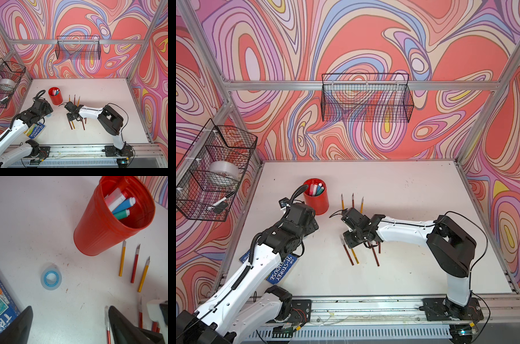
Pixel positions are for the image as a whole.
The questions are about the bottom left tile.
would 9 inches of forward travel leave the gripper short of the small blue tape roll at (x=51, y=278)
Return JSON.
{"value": false}

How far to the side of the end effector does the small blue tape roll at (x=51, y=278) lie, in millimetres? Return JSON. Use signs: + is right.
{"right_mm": -48}

